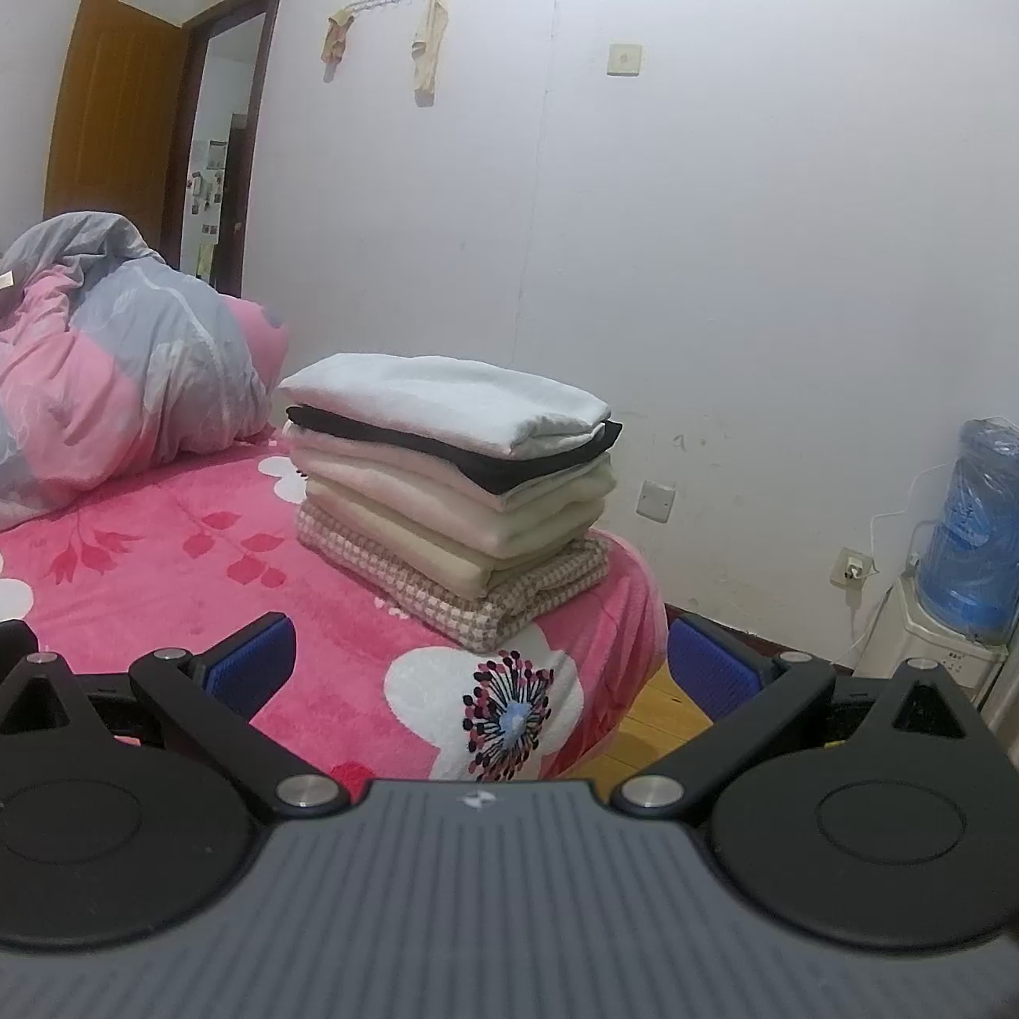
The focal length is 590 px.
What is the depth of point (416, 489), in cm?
50.7
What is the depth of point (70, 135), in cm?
161.6
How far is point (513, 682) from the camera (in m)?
0.494
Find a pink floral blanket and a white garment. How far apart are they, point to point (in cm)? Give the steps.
Pink floral blanket: pixel (179, 553), depth ≈ 59.6 cm
White garment: pixel (466, 404), depth ≈ 48.9 cm
Gap across the image ≈ 36.0 cm
Depth gap = 59.6 - 48.9 = 10.7 cm
Total distance = √(gap across the image² + depth gap²) = √(36.0² + 10.7²) = 37.6 cm
